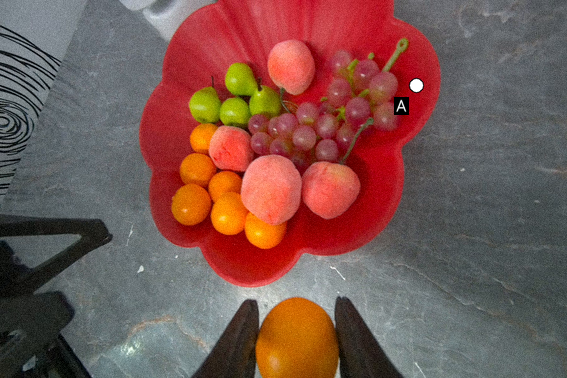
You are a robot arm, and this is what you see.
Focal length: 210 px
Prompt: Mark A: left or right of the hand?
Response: Right.

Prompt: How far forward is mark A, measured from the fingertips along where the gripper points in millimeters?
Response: 91mm.

